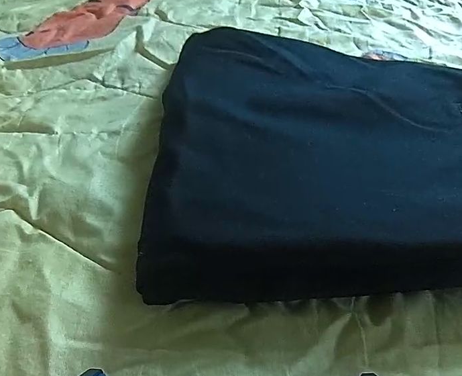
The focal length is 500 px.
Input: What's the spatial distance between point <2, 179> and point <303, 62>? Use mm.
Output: 191 mm
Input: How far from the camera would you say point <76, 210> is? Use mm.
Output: 224 mm
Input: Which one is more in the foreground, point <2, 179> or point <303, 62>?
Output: point <2, 179>
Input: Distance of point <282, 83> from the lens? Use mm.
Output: 287 mm
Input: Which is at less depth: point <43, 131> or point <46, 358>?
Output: point <46, 358>
